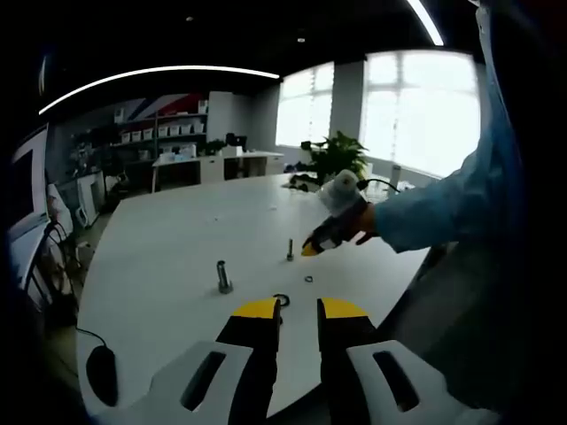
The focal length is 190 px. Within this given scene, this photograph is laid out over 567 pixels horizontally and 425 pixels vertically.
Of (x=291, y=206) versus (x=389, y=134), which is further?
(x=389, y=134)

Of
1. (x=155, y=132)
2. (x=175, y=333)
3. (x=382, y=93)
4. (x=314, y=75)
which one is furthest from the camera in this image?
(x=155, y=132)

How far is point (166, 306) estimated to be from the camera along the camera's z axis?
0.264 m

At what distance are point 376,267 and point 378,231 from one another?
0.174m

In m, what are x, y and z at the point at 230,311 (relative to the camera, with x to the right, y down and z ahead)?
(-0.116, 0.169, 0.292)

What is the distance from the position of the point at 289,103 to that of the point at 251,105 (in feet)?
6.427

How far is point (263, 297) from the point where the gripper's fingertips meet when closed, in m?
0.242

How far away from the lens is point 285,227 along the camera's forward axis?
61.8 cm

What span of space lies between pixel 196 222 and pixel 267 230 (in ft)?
0.850

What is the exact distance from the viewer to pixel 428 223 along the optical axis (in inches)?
9.65

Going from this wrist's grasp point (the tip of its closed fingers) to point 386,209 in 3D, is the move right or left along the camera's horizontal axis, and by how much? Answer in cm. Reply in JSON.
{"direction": "right", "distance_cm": 15.8}

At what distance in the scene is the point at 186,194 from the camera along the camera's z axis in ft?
2.879

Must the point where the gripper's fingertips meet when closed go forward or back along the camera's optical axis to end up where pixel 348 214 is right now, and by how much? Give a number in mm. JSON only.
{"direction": "forward", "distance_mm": 192}

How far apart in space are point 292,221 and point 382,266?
343mm

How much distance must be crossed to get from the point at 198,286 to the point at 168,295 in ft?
0.233

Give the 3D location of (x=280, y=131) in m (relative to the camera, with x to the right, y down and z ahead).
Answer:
(-0.367, -2.041, 4.191)

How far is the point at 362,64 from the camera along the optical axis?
210.7 cm

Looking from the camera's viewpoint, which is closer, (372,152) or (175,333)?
(175,333)

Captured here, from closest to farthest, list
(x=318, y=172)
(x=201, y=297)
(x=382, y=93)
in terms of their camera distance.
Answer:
(x=201, y=297)
(x=318, y=172)
(x=382, y=93)

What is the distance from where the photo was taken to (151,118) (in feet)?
11.163

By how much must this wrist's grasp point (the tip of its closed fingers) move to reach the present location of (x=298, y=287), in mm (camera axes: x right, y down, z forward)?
(8, 96, 246)

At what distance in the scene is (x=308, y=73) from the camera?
10.257 ft

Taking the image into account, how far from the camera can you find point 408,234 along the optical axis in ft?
0.896

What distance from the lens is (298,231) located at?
60.4cm

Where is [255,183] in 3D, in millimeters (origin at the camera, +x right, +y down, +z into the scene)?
(-249, -203, 1140)

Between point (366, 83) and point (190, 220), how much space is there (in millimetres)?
2987

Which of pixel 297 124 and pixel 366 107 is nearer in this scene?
pixel 366 107
